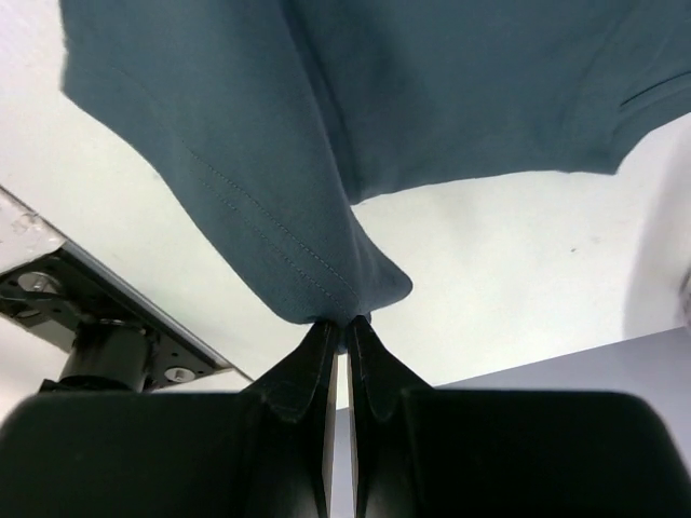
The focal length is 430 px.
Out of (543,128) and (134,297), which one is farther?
(134,297)

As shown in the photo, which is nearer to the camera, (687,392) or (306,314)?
(306,314)

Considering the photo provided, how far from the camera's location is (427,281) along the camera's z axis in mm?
358

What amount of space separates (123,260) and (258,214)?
0.214 meters

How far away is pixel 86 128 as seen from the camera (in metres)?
0.243

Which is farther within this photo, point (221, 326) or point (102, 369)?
point (221, 326)

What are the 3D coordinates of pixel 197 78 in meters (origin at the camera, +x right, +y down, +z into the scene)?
(-0.059, -0.074, 0.174)

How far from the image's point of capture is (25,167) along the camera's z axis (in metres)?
0.261

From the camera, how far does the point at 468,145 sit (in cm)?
25.3

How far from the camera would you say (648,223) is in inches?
12.52

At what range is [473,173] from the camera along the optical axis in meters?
0.273

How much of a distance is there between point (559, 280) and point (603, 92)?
0.576 ft

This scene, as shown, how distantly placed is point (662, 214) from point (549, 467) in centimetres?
36.2

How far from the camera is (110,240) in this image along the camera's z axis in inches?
12.16

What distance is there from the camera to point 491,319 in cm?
40.4

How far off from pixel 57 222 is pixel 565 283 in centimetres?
40.2

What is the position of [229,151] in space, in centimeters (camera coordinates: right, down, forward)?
(-4.5, -4.2, 16.9)
